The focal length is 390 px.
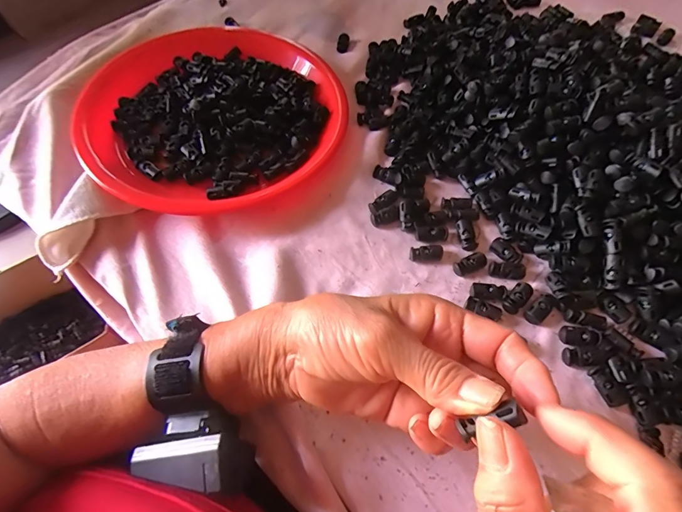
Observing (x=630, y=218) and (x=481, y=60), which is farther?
(x=481, y=60)

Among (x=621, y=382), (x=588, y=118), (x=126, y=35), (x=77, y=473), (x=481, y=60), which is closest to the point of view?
(x=77, y=473)

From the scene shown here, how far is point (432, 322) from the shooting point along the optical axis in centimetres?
20.8

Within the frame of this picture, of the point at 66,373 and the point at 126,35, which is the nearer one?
the point at 66,373

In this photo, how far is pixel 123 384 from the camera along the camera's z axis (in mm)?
236

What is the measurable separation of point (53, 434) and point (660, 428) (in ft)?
1.282

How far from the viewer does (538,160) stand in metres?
0.339

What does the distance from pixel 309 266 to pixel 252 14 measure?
38.6cm

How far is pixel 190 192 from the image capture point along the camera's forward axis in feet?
1.174

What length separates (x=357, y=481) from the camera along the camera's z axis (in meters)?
0.253

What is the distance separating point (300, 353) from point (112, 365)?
0.129 m

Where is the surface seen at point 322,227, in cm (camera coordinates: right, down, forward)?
(-1.7, -2.6, 35.6)

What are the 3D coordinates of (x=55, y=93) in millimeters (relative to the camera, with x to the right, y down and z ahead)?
(-297, -169, 405)

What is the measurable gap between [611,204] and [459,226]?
0.114 meters

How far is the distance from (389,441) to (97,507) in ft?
0.584

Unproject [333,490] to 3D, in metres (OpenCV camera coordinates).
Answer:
(-0.005, 0.148, 0.247)

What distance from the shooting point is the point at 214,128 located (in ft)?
1.257

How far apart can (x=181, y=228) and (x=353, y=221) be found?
0.153 m

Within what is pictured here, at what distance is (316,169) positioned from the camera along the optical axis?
1.205 feet

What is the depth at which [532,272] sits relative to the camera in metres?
0.326

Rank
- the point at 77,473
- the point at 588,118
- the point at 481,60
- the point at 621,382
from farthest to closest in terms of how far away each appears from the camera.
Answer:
the point at 481,60, the point at 588,118, the point at 621,382, the point at 77,473

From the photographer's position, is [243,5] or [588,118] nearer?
[588,118]

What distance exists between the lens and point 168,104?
39.8 cm
